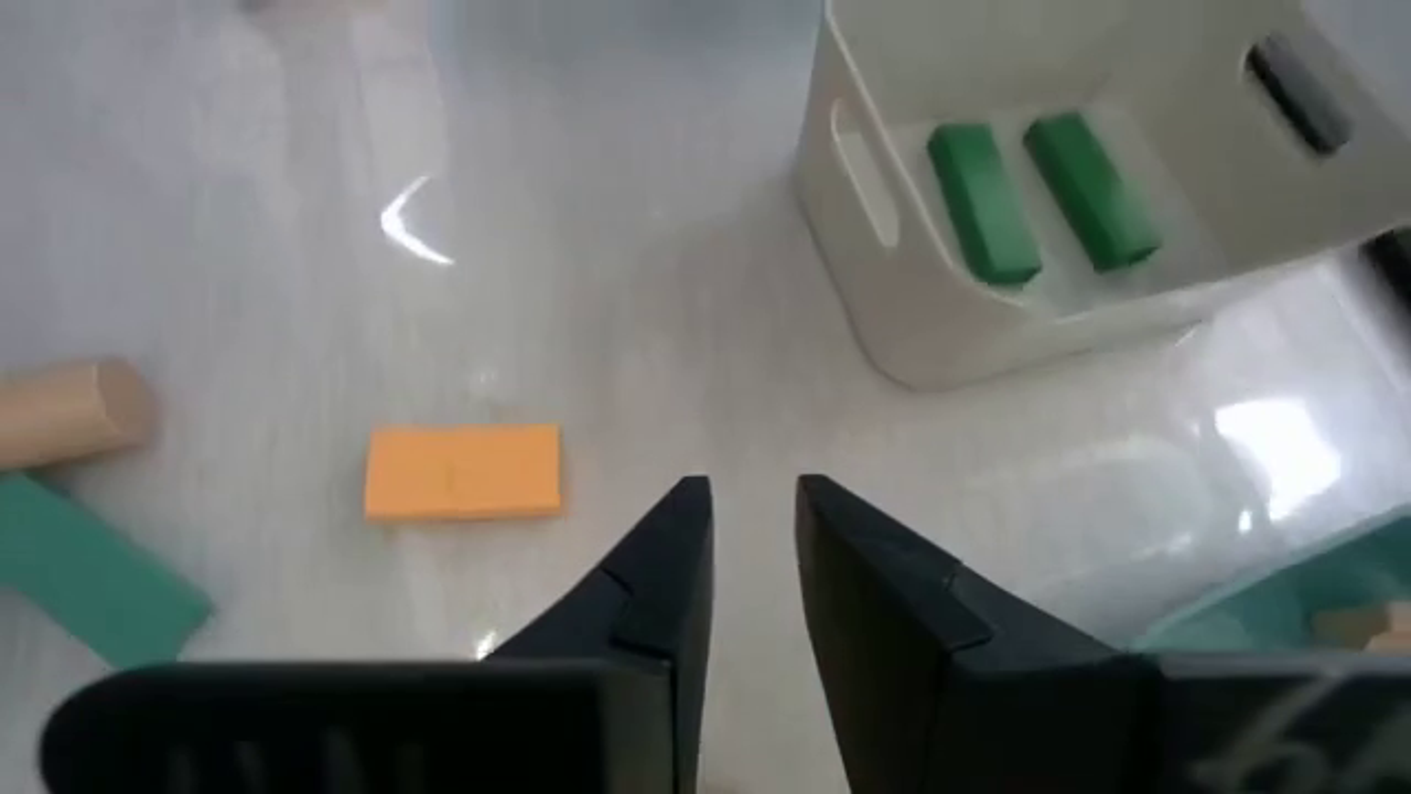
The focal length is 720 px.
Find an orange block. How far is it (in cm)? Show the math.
Pixel: (472, 470)
Edges: (367, 473), (558, 473)
Span in the image = 558 − 367 = 191 px
True span ≈ 6.0 cm
Distance from the camera = focal length × true span ÷ span in the image = 720 × 6.0 ÷ 191 = 22.6 cm
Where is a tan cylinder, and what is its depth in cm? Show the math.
Pixel: (76, 406)
Edges: (64, 364), (80, 455)
Span in the image = √((80 − 64)² + (455 − 364)²) = 92 px
True span ≈ 2.8 cm
Distance from the camera = focal length × true span ÷ span in the image = 720 × 2.8 ÷ 92 = 21.9 cm
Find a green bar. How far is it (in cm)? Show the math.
Pixel: (1099, 206)
Edges: (1048, 120), (1135, 263)
Span in the image = √((1135 − 1048)² + (263 − 120)²) = 167 px
True span ≈ 7.3 cm
Distance from the camera = focal length × true span ÷ span in the image = 720 × 7.3 ÷ 167 = 31.5 cm
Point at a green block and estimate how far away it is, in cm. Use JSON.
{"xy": [104, 587], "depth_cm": 20.6}
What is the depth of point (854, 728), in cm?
8.3
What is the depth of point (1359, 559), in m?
0.262
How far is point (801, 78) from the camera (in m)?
0.328
